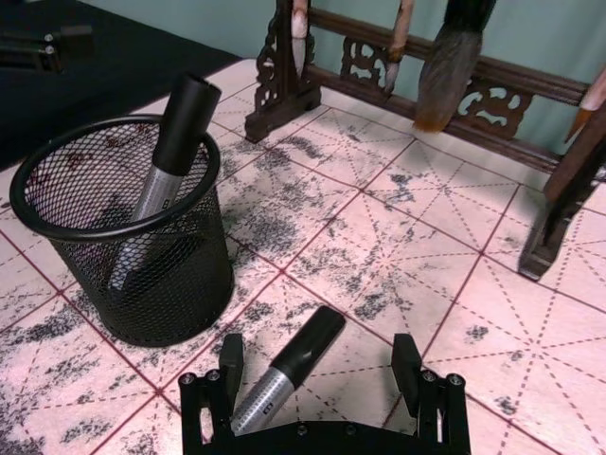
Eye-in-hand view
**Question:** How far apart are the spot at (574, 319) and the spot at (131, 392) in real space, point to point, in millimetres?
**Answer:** about 260 millimetres

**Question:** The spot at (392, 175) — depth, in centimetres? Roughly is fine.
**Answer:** about 32 centimetres

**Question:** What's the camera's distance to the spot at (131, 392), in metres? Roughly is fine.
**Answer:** about 0.19 metres

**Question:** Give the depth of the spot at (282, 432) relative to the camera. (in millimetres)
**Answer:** about 103 millimetres

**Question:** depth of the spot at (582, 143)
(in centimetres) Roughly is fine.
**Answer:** about 22 centimetres

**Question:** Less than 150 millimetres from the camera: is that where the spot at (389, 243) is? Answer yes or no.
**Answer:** no

